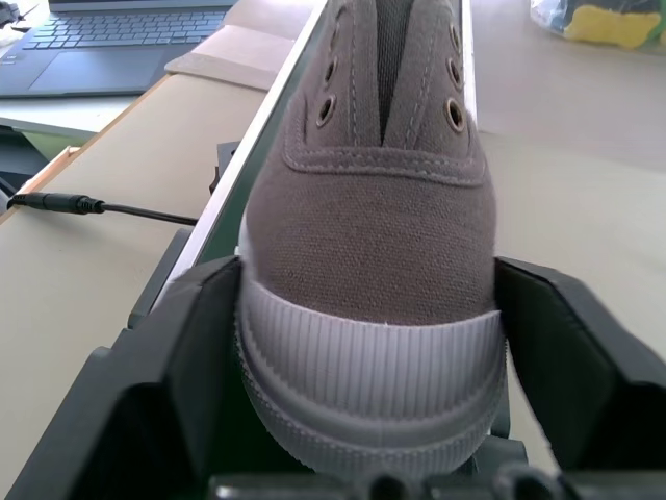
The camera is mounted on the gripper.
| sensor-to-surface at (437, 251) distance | 8 centimetres. |
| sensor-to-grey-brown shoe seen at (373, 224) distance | 8 centimetres. |
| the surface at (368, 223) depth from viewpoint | 8 centimetres. |
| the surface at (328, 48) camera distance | 10 centimetres. |
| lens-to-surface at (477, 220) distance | 9 centimetres. |
